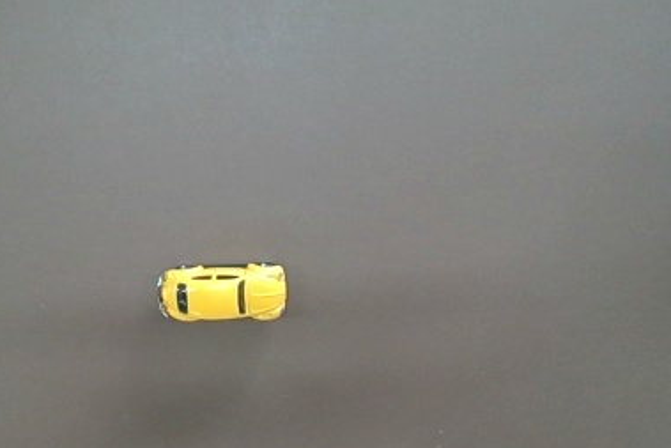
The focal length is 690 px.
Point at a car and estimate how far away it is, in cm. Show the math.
Position in the image: (222, 293)
Edge pixels: (159, 293), (287, 290)
Span in the image = √((287 - 159)² + (293 - 290)²) = 128 px
True span ≈ 10.8 cm
Distance = focal length × true span / span in the image = 690 × 10.8 / 128 = 58.2 cm
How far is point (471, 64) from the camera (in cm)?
55.8
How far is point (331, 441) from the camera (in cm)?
63.8
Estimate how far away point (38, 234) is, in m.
0.59
